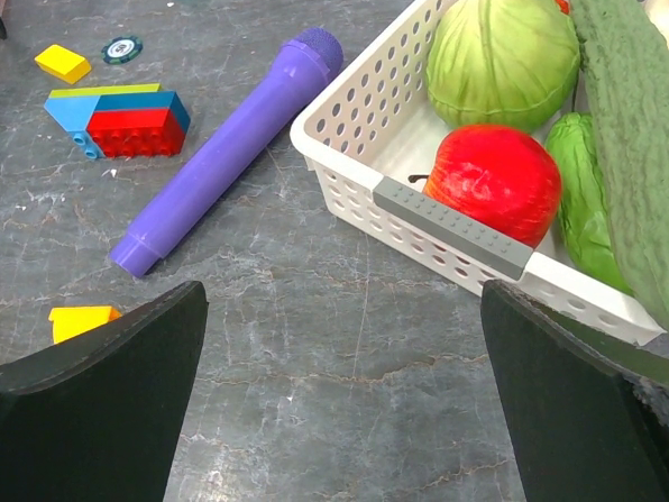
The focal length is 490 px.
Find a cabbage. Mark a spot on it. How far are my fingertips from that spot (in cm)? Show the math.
Where the fingertips would meet: pixel (342, 288), depth ≈ 15.0 cm
Cabbage: pixel (503, 49), depth ≈ 28.8 cm
Forward = object depth - fingertip depth = 28.8 - 15.0 = 13.8 cm
Right of the fingertips ≈ 9.4 cm
Down from the fingertips ≈ -12.7 cm
Distance = sqrt(forward^2 + right^2 + down^2) = sqrt(13.8^2 + 9.4^2 + (-12.7)^2) = 21.0 cm
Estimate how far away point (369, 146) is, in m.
0.338
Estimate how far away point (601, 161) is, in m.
0.250
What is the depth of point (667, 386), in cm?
6.8
